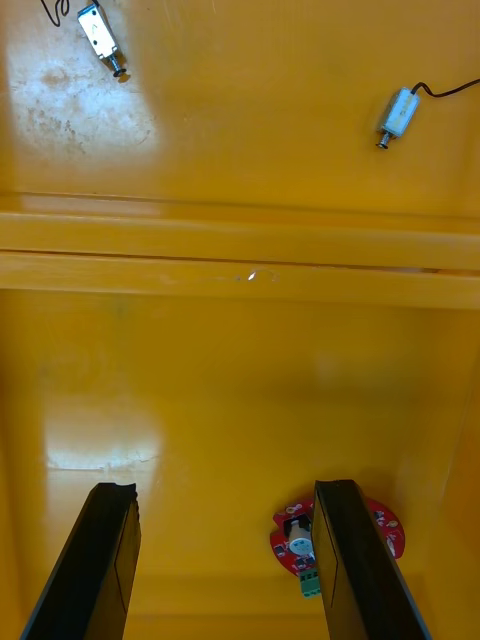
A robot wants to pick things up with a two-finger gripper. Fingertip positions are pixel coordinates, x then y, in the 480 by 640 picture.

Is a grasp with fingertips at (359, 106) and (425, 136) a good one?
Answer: Yes

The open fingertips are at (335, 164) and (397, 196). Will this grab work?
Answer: No

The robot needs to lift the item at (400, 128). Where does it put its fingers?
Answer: [[364, 106], [419, 135]]

